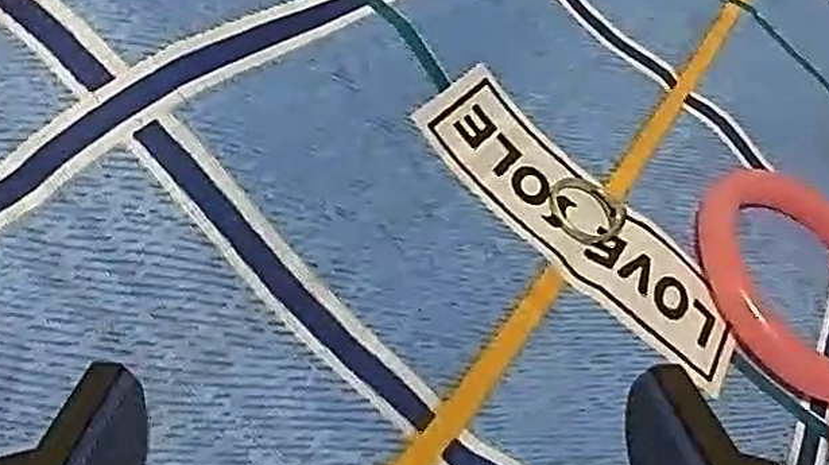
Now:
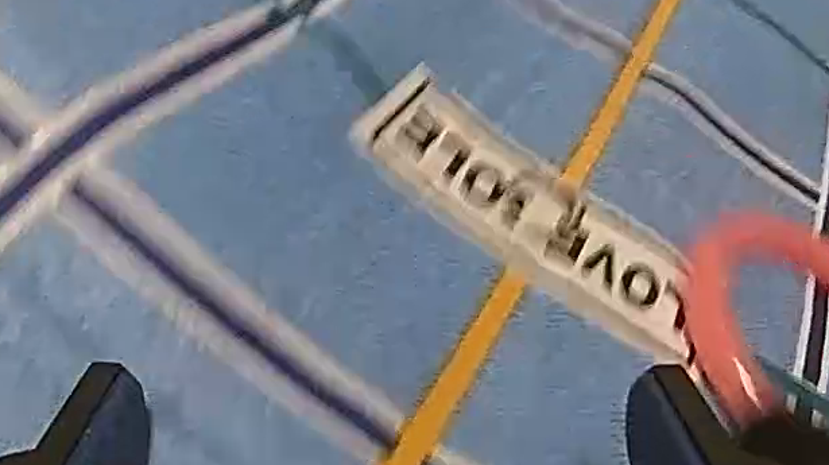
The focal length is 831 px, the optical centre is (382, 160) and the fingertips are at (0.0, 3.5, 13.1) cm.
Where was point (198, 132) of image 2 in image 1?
[268, 98]
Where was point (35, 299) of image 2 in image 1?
[96, 238]
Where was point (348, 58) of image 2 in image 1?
[415, 47]
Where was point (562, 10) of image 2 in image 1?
[615, 30]
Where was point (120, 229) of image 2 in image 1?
[184, 181]
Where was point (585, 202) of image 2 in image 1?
[624, 215]
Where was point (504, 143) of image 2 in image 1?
[553, 148]
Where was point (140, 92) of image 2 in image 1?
[216, 50]
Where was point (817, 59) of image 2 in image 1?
out of view
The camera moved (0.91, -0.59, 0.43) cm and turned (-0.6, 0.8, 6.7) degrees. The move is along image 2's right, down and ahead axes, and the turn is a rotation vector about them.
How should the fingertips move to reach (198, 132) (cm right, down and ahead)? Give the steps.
Match in image 1: (268, 98)
Lens distortion: small
Without the rotation = (268, 98) rotated by (0.6, -0.8, -6.7) degrees = (249, 104)
Disparity in x = 249 - 198 = 51 px
Pixels from centre = 249 - 382 = -133 px
Depth = (focal length * move right - pixels from centre * move ahead) / disparity = (831 * 0.91 - (-133) * 0.43) / 51 = (756.21 - (-57.19)) / 51 = 813.4 / 51 = 15.9 cm
Right of the camera = (x - centre x) * depth / focal length = (198 - 382) * 15.9 / 831 = -3.5 cm
Down from the camera = (y - centre y) * depth / focal length = (132 - 160) * 15.9 / 831 = -0.5 cm
From the fingertips = (right, down, depth) - fingertips = (-3.5, -0.5, 15.9) - (0.0, 3.5, 13.1) = (-3.5, -4.0, 2.8) cm
Between the fingers? no
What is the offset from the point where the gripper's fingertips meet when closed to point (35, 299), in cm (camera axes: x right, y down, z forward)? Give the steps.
Match in image 1: (96, 238)
Lens distortion: too large to triangulate
Depth: about 12.6 cm
Right of the camera: about -5.7 cm
Down from the camera: about 2.3 cm
From the fingertips = (right, down, depth) - fingertips = (-5.7, 2.3, 12.6) - (0.0, 3.5, 13.1) = (-5.7, -1.2, -0.5) cm
Between the fingers? no
